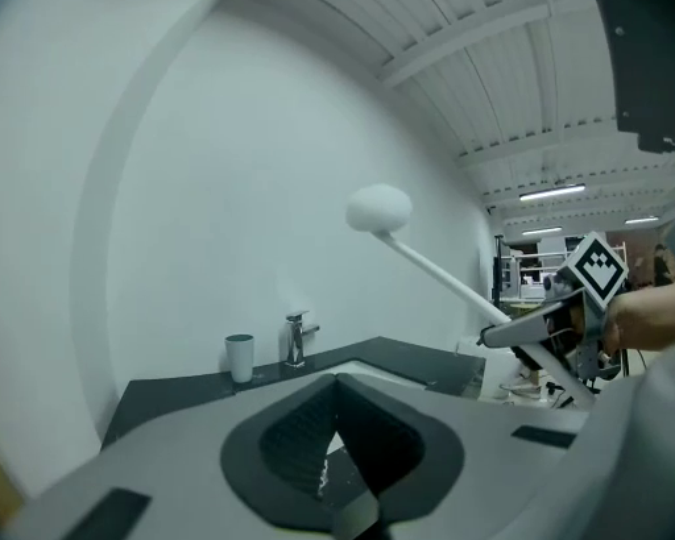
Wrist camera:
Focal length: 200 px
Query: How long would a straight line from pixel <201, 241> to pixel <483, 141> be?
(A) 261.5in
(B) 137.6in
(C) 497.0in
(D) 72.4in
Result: (B)
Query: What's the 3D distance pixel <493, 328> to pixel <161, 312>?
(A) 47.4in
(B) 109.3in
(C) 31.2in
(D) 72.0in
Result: (C)
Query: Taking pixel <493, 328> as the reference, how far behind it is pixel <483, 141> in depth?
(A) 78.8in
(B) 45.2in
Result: (A)
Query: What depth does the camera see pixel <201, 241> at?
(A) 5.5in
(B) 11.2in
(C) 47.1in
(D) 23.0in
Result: (D)
